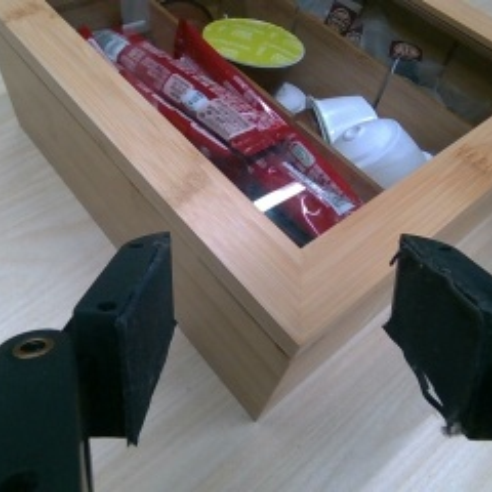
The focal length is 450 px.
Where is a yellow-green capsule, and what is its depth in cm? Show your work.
Location: (255, 39)
Opposite edges: (201, 33), (304, 53)
Apparent size = √((304 - 201)² + (53 - 33)²) = 105 px
Real size ≈ 5.4 cm
Distance from the camera = focal length · real size / apparent size = 450 · 5.4 / 105 = 23.1 cm
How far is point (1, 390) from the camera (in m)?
0.060
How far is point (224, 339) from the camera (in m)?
0.172
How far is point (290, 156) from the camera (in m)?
0.189
